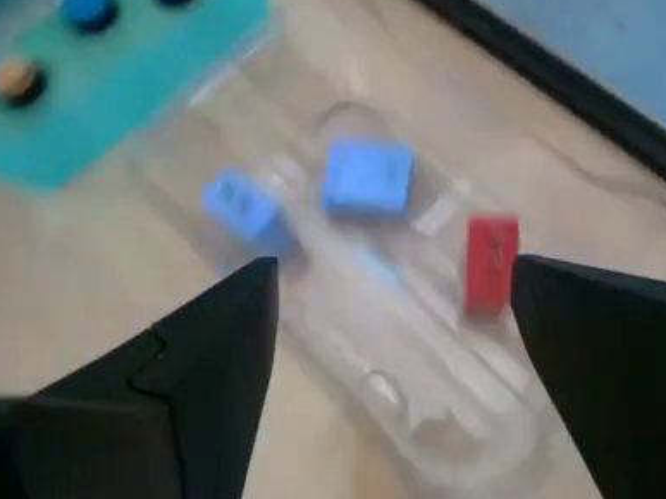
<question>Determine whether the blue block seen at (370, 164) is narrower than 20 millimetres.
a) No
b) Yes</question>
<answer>a) No</answer>
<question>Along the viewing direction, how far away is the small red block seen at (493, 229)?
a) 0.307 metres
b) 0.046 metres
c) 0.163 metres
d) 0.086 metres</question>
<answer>a) 0.307 metres</answer>
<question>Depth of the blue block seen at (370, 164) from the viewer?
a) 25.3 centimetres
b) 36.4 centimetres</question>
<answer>b) 36.4 centimetres</answer>
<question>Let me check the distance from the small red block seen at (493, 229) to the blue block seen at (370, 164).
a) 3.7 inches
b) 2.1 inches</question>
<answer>a) 3.7 inches</answer>
